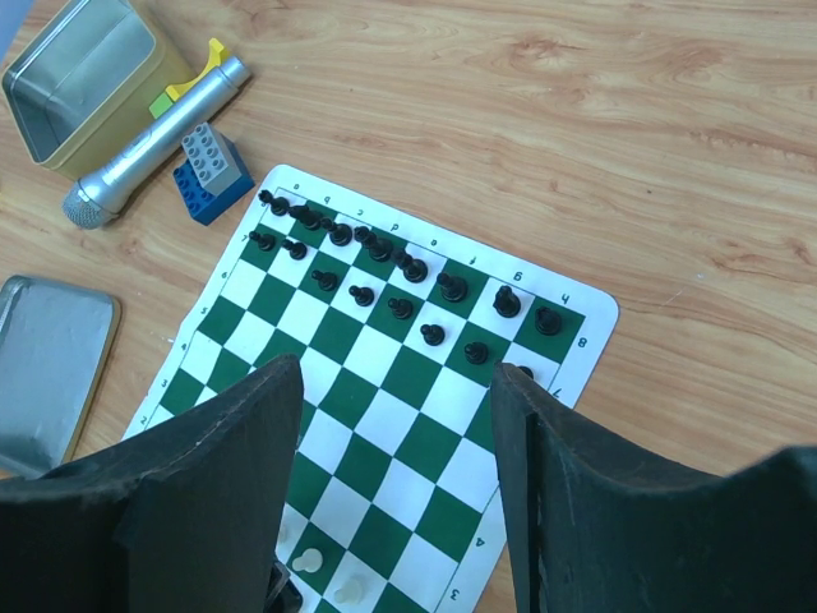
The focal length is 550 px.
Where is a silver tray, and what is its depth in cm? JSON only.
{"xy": [24, 396], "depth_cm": 55.2}
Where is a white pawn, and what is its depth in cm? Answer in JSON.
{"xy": [310, 561], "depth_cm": 38.9}
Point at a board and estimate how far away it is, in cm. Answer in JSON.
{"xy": [392, 498], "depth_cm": 38.5}
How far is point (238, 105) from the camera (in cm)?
55.2
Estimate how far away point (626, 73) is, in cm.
40.8
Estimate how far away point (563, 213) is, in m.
0.396
